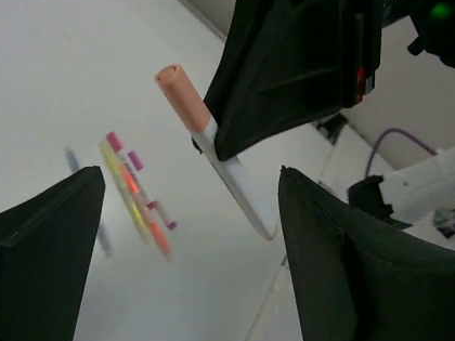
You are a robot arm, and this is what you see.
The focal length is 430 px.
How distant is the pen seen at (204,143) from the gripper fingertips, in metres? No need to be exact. 0.04
